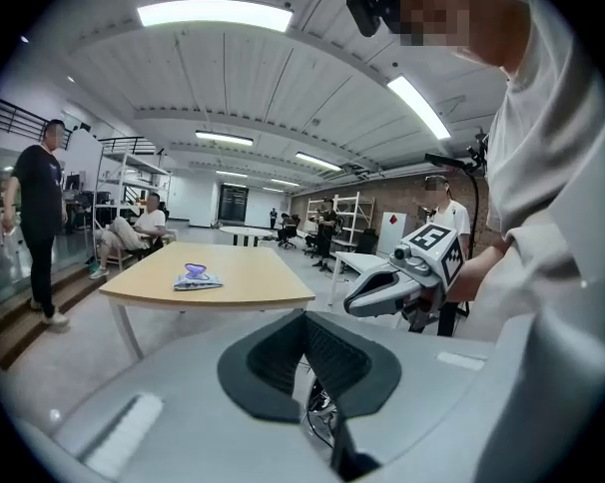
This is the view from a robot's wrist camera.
The distance from the camera to point x=246, y=122 is 233cm.
In camera coordinates, point x=248, y=164 has a depth of 510cm.
Of point x=281, y=136 and point x=198, y=209, the more remote from the camera is point x=198, y=209.
In the depth comparison of point x=340, y=205 and point x=321, y=273, the closer one is point x=321, y=273.
